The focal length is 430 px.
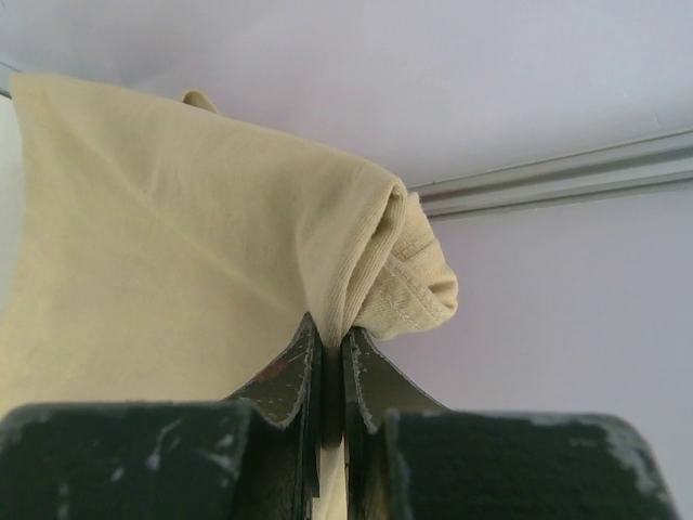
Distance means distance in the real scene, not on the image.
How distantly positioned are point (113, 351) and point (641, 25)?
33.8 cm

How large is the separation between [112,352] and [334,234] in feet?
0.660

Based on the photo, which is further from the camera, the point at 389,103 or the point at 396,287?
the point at 389,103

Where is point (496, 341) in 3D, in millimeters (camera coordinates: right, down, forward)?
(133, 69, 374)

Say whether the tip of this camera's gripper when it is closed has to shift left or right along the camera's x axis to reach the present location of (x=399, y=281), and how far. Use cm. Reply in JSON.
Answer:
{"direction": "right", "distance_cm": 1.9}

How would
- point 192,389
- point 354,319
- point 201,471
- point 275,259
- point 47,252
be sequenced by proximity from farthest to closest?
point 47,252 > point 192,389 > point 275,259 > point 354,319 > point 201,471

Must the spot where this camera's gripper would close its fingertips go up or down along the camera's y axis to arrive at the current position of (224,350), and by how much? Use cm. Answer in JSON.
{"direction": "down", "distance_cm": 2.4}

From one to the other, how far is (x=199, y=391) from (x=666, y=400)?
11.86 inches

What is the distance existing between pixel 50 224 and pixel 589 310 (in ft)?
1.266

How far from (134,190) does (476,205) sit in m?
0.300

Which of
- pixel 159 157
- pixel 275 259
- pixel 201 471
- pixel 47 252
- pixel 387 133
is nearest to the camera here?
pixel 201 471

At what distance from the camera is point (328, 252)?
12.2 cm

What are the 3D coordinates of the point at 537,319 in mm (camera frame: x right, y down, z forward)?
(160, 46, 354)

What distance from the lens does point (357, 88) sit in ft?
0.946

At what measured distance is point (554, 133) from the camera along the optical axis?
1.027ft

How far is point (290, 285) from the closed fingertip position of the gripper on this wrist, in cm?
3.0

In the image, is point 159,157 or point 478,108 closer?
point 159,157

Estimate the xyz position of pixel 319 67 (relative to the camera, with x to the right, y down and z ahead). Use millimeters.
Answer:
(-17, -126, 271)

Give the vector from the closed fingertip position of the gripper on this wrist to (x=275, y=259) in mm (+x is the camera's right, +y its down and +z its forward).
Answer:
(-25, -22, 22)

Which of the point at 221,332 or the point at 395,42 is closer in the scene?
the point at 221,332

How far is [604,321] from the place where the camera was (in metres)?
0.319

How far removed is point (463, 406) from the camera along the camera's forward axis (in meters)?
0.380

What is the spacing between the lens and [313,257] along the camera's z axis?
131 millimetres

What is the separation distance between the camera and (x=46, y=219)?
265 millimetres

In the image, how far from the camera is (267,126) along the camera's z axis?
354 mm

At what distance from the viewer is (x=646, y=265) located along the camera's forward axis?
30.8 cm

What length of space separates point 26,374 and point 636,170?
0.447m
